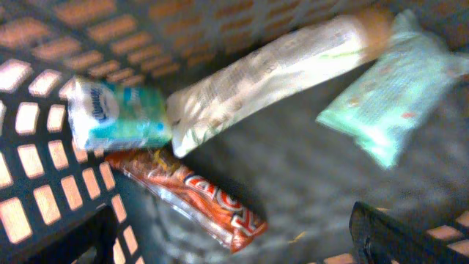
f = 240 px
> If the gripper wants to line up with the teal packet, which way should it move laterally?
right
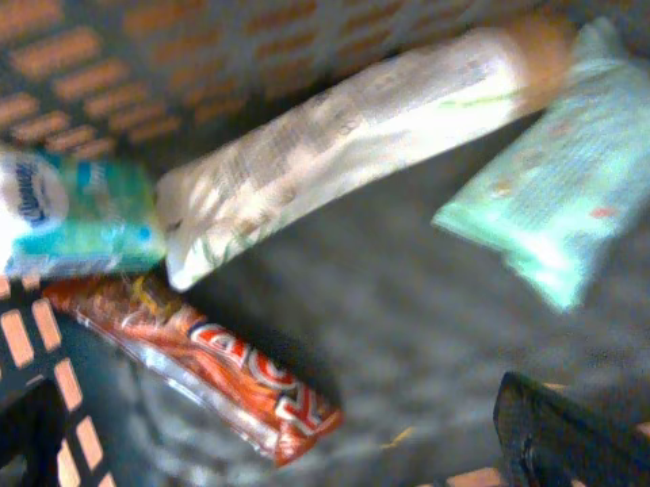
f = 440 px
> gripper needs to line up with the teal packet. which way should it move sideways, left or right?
right
